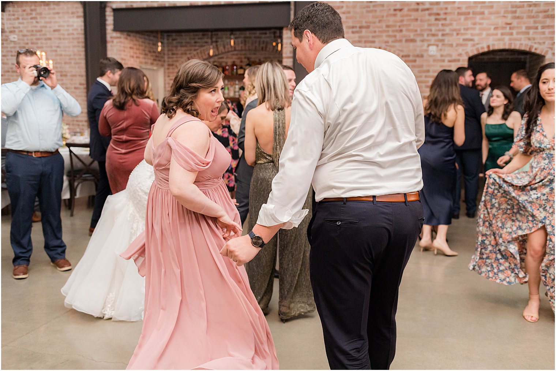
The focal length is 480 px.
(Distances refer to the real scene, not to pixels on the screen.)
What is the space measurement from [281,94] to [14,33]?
8464 millimetres

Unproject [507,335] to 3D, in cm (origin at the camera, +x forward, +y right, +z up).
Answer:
(303, 145, -95)

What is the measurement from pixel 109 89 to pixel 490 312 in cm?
423

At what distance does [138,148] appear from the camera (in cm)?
439

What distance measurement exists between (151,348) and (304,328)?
1238mm

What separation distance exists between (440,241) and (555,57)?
3.66 metres

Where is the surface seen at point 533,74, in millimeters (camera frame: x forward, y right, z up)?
(9664, 5159, 2245)

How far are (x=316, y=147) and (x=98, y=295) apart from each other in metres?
2.21

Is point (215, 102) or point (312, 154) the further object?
point (215, 102)

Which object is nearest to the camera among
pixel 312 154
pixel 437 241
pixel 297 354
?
pixel 312 154

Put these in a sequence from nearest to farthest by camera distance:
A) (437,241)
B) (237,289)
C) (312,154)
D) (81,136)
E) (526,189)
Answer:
(312,154) < (237,289) < (526,189) < (437,241) < (81,136)

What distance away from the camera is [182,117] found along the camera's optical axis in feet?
7.16

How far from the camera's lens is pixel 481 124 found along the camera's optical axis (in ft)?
20.3

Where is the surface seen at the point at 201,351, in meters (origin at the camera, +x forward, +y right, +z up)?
(2.14, -0.34, -0.74)

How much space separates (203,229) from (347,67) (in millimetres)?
997

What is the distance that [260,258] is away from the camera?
3.24 metres

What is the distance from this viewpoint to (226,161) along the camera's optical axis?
230cm

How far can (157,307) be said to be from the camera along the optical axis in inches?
88.8

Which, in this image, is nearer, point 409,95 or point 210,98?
point 409,95

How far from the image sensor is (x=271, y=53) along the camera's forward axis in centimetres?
1009

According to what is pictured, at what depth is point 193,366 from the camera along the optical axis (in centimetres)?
211

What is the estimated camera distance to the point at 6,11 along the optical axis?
9.30 m

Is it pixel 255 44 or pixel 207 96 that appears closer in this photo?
pixel 207 96
